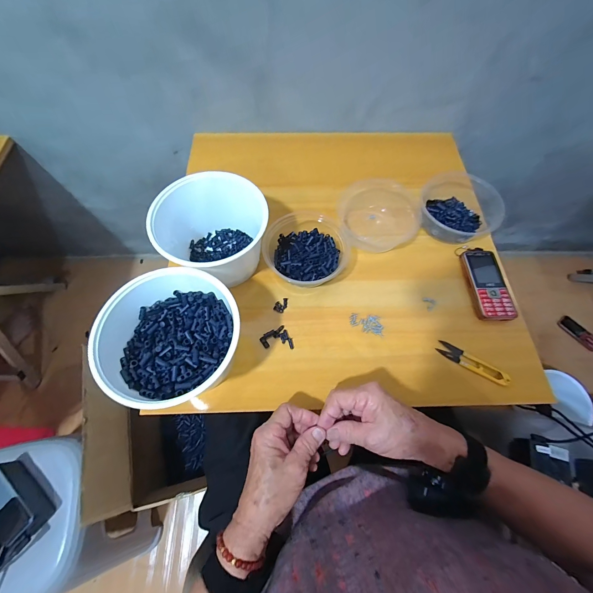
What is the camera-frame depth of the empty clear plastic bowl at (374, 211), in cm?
52.9
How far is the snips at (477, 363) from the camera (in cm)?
42.9
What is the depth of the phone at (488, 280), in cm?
47.6
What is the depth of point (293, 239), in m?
0.45
